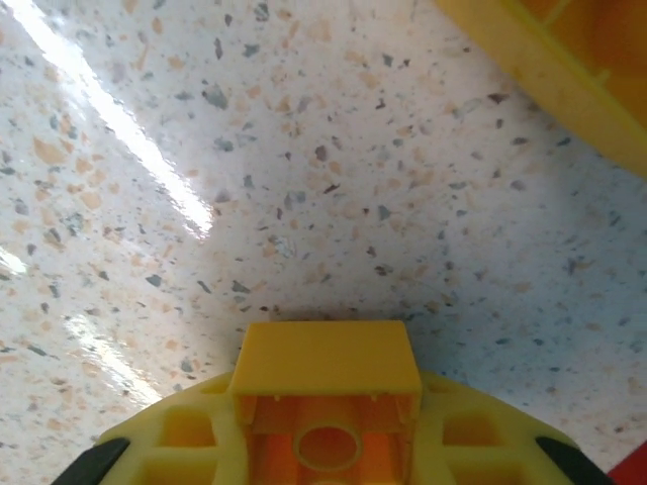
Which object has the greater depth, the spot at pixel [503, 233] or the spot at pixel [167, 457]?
The farther one is the spot at pixel [503, 233].
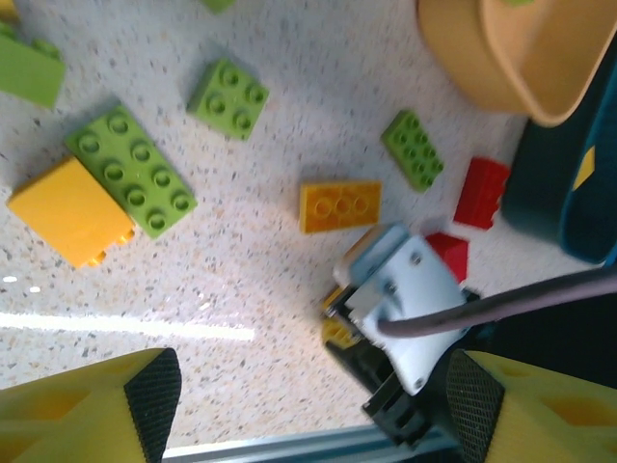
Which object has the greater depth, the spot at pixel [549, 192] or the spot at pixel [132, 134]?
The farther one is the spot at pixel [549, 192].
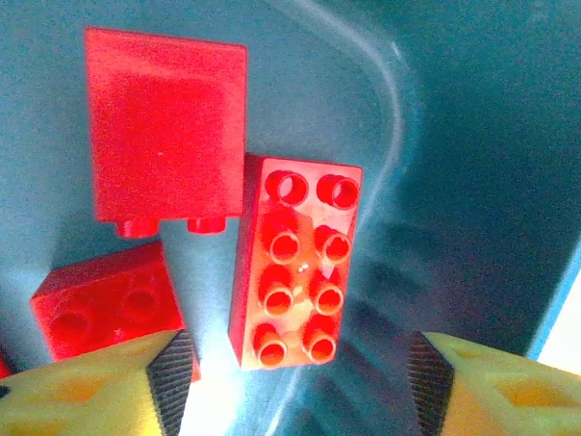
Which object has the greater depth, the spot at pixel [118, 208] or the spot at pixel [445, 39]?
The farther one is the spot at pixel [445, 39].
